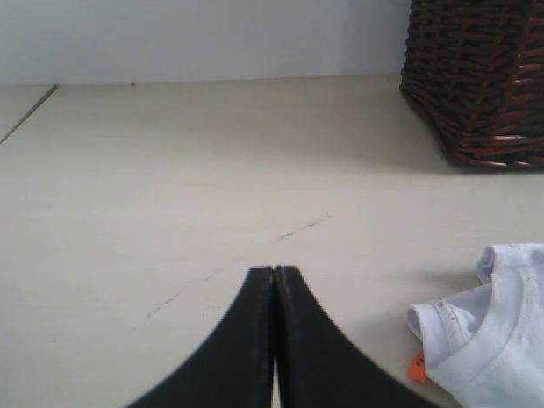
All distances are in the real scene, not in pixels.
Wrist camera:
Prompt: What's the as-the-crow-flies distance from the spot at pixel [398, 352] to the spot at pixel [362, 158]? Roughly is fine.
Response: That's roughly 9 inches.

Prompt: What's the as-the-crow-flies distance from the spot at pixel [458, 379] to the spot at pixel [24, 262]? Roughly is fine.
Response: That's roughly 13 inches.

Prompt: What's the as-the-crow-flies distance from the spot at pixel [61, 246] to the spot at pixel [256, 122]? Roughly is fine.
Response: That's roughly 11 inches.

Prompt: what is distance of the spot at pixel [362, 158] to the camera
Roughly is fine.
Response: Roughly 18 inches.

